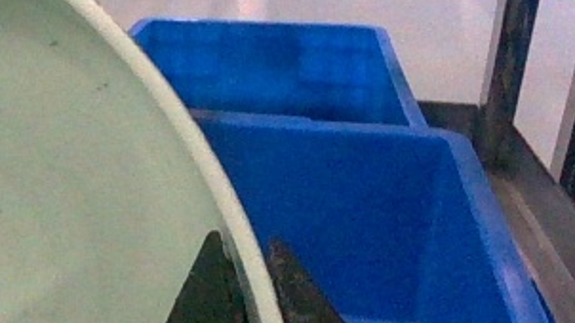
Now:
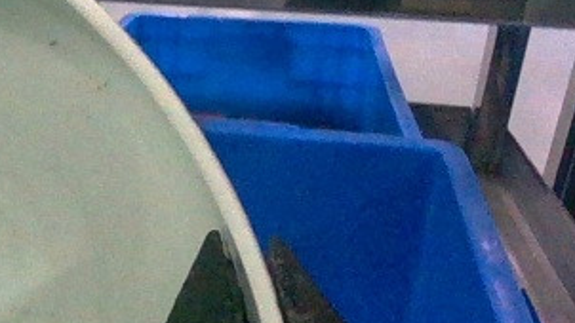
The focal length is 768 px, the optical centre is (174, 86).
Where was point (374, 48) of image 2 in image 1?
[381, 48]
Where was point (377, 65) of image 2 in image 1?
[385, 64]
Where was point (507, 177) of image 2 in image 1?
[514, 172]
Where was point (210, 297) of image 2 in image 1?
on the gripper
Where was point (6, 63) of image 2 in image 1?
moved
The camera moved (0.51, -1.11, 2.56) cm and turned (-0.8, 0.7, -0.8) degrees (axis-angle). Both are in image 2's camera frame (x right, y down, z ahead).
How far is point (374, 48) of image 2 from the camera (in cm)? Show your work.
In image 1: (381, 48)
Lens distortion: small
Corrected for the turn = (381, 48) rotated by (0.8, -0.7, 0.8) degrees = (372, 40)
Disparity in y = 40 - 48 = -8 px, too small to triangulate
Depth by eye ~ 87.4 cm
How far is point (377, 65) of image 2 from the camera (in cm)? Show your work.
In image 1: (385, 64)
Lens distortion: small
Corrected for the turn = (385, 64) rotated by (0.8, -0.7, 0.8) degrees = (375, 56)
Disparity in y = 56 - 65 = -9 px, too small to triangulate
Depth by eye ~ 83.9 cm
